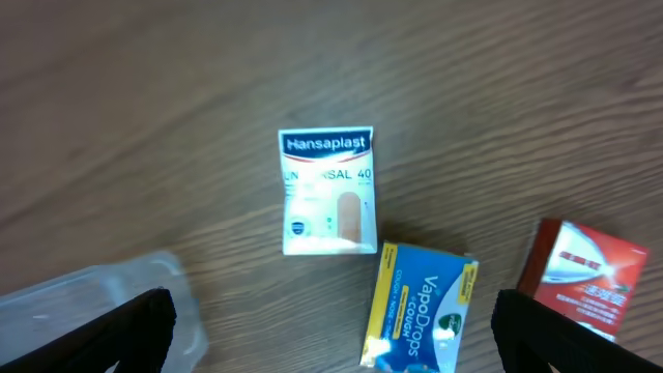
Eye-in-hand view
Find the distance between the point at (276, 114) and the camera.
A. 32 cm B. 21 cm C. 9 cm D. 14 cm
A.
Which lies at a shorter distance from the camera: the point at (448, 16) or the point at (101, 351)?
A. the point at (101, 351) B. the point at (448, 16)
A.
What distance separates the point at (555, 52) from the camera?
A. 15 cm B. 29 cm C. 57 cm D. 110 cm
B.
What's the spatial distance between the point at (555, 52) and the point at (448, 16)?
A. 10 cm B. 31 cm C. 17 cm
A.
How far from the camera would you say the point at (489, 265) is?
A. 31 cm B. 15 cm
A.
Tell me the distance between the point at (101, 351) and the point at (276, 114).
A. 27 cm B. 7 cm C. 14 cm D. 51 cm
A.
Give me the range from the camera to the point at (157, 247).
A. 33 cm B. 52 cm
A.
How much is the distance from the point at (489, 265) to the point at (598, 153)?
A. 9 cm B. 14 cm
B.
